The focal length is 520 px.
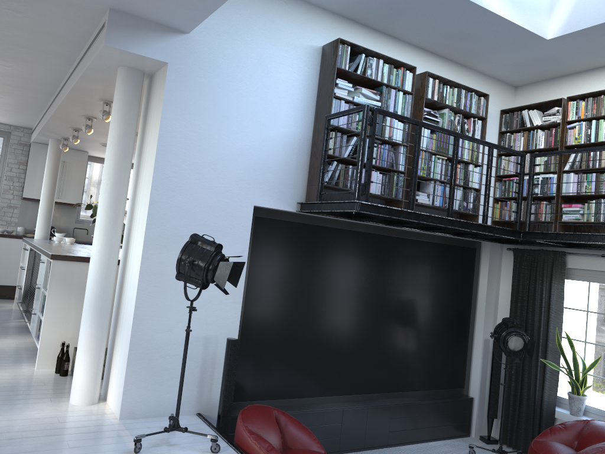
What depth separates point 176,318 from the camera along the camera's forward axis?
14.8ft

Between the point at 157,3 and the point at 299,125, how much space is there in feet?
5.76

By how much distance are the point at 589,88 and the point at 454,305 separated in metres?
3.01

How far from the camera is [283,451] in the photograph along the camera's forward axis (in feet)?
14.1

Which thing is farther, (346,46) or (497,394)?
(497,394)

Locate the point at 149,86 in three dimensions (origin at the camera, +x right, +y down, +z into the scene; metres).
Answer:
(-1.45, -1.13, 4.96)

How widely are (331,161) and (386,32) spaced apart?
1707 mm

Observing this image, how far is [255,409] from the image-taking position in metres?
4.38

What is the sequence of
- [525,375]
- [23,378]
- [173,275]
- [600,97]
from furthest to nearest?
[525,375], [600,97], [23,378], [173,275]

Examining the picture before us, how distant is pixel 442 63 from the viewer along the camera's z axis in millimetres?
6258

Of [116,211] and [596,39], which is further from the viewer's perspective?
[596,39]

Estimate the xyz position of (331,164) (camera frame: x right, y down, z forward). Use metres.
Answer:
(0.28, -0.40, 5.08)

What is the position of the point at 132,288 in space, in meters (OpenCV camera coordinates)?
(-1.45, 0.70, 4.46)

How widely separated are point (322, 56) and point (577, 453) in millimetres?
4488

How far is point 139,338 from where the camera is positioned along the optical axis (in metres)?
4.35

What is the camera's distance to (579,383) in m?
5.68

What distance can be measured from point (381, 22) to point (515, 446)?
508 centimetres

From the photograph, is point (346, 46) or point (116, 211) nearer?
point (116, 211)

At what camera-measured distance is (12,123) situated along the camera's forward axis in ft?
33.1

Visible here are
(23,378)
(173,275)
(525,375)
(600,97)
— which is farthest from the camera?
(525,375)

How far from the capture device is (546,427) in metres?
5.86

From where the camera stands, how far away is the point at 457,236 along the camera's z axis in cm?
624

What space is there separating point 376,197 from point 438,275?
1.49m
